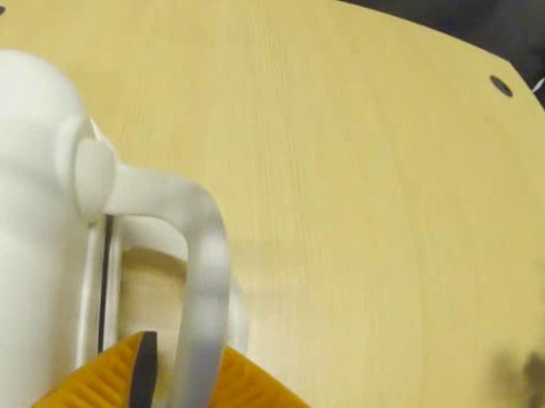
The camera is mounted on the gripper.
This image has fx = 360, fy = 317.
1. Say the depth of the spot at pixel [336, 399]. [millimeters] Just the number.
242
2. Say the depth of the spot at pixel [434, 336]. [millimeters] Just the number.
291
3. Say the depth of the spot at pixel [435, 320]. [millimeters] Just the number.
300
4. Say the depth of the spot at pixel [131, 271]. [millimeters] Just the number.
237
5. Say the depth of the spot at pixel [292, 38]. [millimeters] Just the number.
476
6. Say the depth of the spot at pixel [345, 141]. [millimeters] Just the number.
392
